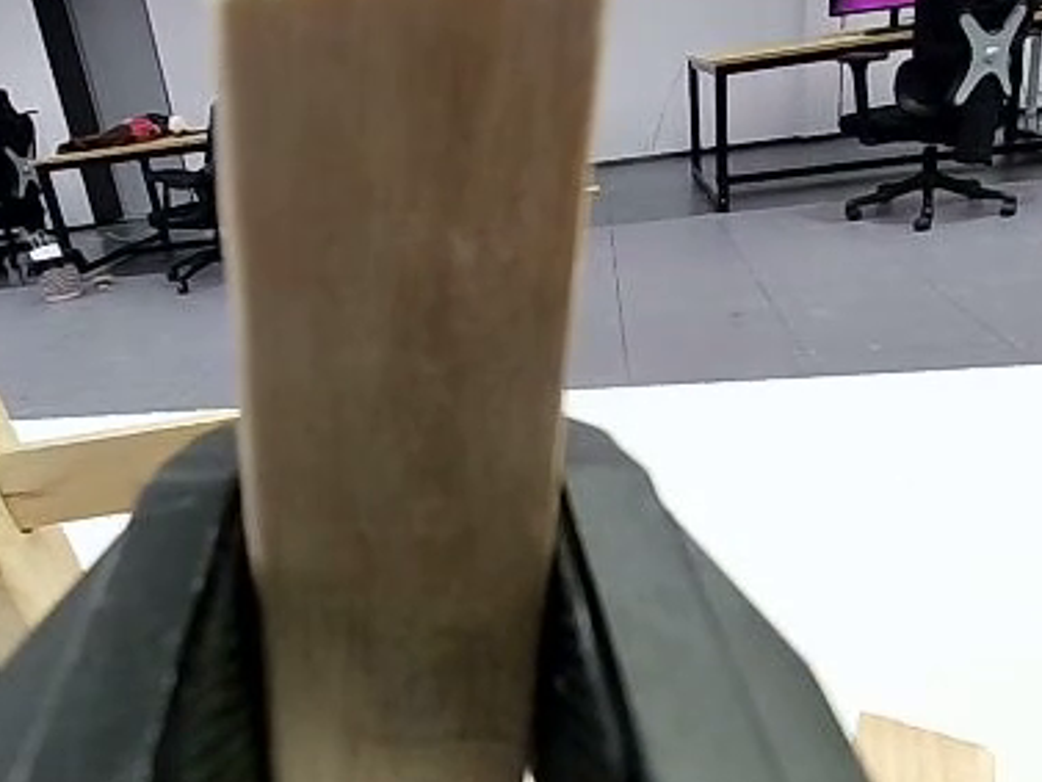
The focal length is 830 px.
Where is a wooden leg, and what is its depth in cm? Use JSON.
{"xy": [404, 95], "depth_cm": 5.7}
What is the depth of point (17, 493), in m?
0.218
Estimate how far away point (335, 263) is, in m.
0.060
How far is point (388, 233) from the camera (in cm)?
6.0
